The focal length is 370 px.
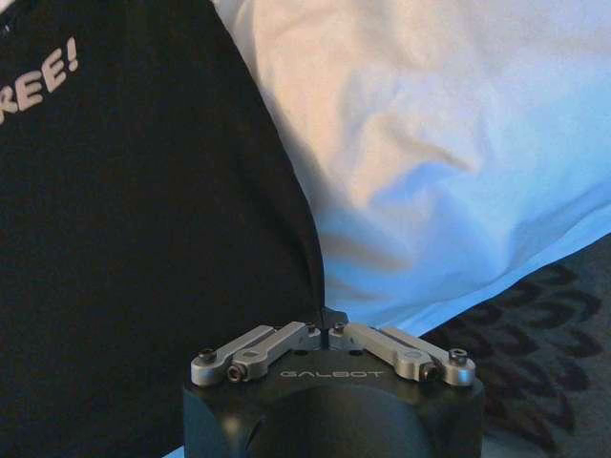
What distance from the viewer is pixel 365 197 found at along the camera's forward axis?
0.758 ft

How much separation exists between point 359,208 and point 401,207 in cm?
2.5

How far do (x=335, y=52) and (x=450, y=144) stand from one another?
0.092 metres

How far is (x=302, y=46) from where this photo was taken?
244mm

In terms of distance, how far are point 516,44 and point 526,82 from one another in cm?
2.2

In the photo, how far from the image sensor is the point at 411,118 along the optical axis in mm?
220

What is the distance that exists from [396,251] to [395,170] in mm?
50

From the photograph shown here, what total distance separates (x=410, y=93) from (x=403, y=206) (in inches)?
2.62

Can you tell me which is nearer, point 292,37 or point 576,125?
point 576,125

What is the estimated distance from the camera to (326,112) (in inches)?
9.29

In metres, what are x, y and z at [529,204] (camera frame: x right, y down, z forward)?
(0.135, -0.016, 0.219)

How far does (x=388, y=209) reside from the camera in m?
0.229

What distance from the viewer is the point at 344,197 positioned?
23.5 centimetres

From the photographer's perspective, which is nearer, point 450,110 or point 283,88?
point 450,110

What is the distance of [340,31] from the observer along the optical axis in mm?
234

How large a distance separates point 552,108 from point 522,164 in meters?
0.033

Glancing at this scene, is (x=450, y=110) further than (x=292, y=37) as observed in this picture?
No

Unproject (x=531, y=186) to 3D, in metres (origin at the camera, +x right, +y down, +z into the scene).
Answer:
(0.134, -0.026, 0.215)

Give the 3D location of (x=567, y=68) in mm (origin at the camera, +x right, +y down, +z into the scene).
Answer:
(144, -89, 200)

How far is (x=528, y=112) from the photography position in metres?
0.205

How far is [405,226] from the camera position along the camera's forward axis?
0.229 metres
